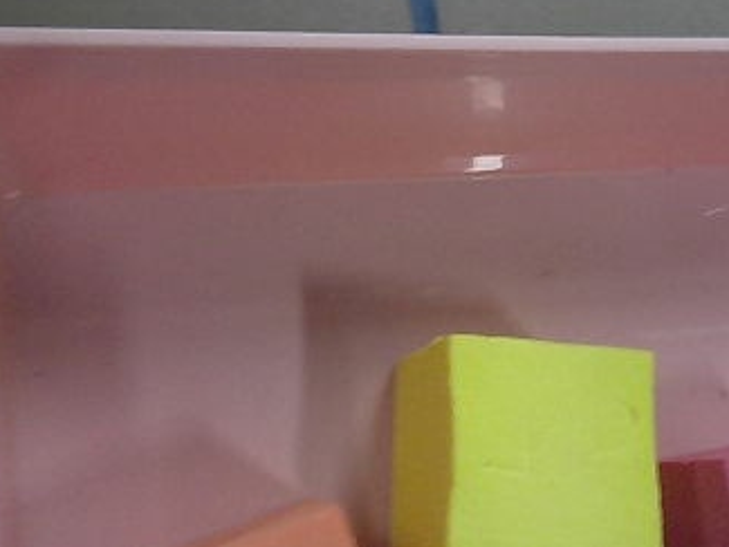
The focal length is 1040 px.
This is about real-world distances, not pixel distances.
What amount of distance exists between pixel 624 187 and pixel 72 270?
0.189 m

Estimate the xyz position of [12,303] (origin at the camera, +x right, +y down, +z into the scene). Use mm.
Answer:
(-102, 8, 319)

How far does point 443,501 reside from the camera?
0.278 metres

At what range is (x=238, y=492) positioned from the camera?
12.75 inches

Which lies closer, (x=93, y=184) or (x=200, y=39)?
(x=200, y=39)

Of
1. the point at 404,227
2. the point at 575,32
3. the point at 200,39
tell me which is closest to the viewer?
the point at 200,39

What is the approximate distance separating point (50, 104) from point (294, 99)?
5.9cm

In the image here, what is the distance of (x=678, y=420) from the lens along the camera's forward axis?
35.9 centimetres

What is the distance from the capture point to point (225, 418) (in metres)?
0.327

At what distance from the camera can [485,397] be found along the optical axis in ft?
0.913

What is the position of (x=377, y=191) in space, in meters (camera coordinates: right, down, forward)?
(0.005, -0.027, 0.350)

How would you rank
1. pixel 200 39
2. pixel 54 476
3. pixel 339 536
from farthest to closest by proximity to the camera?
pixel 54 476 > pixel 339 536 > pixel 200 39

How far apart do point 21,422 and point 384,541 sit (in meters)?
0.112

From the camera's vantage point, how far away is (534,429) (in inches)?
11.02

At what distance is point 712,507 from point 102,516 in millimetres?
177

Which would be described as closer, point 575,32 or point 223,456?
point 223,456

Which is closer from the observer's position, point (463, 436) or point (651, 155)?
point (463, 436)

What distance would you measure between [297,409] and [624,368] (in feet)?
0.341

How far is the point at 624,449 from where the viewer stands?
0.932 ft

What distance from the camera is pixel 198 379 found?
32.7 cm

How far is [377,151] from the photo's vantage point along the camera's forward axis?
0.324 metres

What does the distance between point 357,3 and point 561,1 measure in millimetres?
79

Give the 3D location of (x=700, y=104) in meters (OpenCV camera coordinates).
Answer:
(0.104, -0.052, 0.311)
